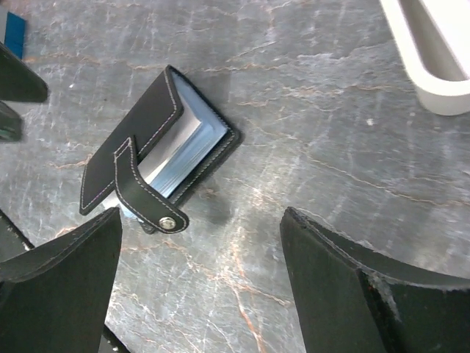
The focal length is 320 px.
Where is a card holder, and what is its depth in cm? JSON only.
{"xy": [111, 176], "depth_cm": 20.7}
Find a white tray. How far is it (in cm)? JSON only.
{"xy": [451, 95], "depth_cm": 11.1}
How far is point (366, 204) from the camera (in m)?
0.17
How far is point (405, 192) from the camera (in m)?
0.17
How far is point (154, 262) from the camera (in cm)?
24.2
